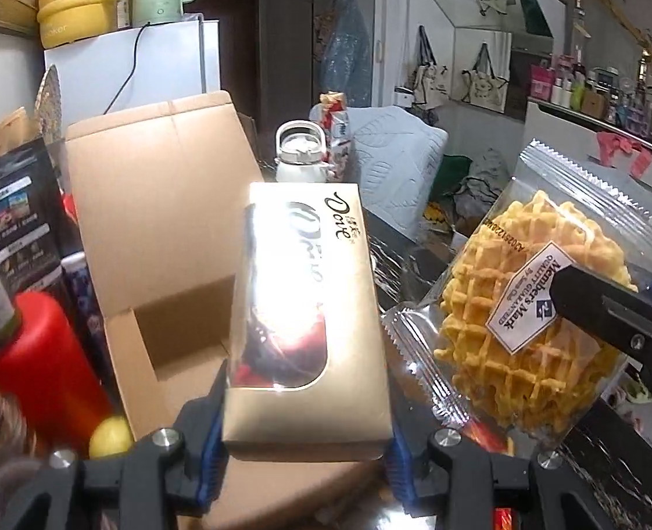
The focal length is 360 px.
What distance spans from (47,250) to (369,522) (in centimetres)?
39.2

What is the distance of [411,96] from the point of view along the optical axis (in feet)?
6.404

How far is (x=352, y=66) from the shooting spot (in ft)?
6.519

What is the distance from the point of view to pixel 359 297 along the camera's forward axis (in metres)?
0.108

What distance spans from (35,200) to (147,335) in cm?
19.2

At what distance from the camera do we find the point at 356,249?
0.390 ft

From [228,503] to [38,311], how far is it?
0.696 ft

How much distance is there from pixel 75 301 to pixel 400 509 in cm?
37.6

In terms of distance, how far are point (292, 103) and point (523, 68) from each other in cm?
216.0

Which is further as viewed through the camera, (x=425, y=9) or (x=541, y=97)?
(x=425, y=9)

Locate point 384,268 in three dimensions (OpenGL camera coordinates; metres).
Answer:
(0.097, -0.006, -0.581)

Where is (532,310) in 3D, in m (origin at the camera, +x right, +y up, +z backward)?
(0.083, -0.017, -0.125)

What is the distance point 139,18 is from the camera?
72.3 cm

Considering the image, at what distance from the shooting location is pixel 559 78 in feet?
4.295

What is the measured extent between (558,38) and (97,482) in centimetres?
230.2

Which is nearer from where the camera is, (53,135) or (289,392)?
(289,392)

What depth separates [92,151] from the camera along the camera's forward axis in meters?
0.342

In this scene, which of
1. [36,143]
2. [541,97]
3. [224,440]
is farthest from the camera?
[541,97]

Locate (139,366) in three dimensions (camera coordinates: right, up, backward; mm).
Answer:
(-158, -86, -265)

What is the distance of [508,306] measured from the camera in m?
0.134

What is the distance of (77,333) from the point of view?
1.084ft

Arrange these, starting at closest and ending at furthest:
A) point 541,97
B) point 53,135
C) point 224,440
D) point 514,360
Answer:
1. point 224,440
2. point 514,360
3. point 53,135
4. point 541,97

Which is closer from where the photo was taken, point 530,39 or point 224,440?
point 224,440
